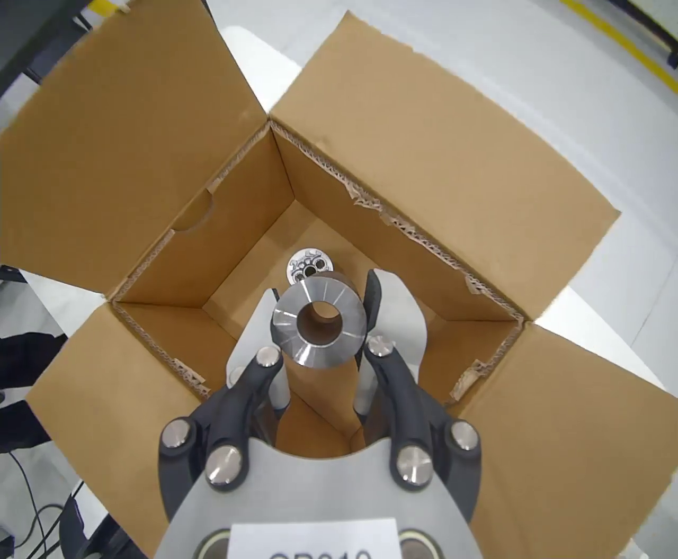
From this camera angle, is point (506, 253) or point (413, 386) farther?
point (506, 253)

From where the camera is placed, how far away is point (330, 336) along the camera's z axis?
0.106 metres

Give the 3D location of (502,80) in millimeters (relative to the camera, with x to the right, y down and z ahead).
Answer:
(351, -406, 465)

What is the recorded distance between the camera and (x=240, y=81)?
0.208 metres

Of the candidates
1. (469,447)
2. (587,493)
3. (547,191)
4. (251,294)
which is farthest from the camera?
(251,294)

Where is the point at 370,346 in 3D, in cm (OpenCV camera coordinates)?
(1.4, 2.2, 8.7)

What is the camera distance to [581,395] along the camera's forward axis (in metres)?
0.182

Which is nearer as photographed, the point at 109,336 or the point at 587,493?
the point at 587,493

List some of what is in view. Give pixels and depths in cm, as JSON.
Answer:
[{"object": "steel sleeve", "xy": [287, 328], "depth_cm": 10.6}]

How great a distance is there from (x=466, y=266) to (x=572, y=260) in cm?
8.9

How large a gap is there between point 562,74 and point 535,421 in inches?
27.03

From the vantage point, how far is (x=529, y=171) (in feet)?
0.681

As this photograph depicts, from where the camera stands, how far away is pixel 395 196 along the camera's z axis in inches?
8.94

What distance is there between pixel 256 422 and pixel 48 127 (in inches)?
8.57

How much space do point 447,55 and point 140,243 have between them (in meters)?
0.646

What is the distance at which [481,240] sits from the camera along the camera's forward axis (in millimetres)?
216

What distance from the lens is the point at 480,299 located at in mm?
239

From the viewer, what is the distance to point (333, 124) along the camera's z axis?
235mm
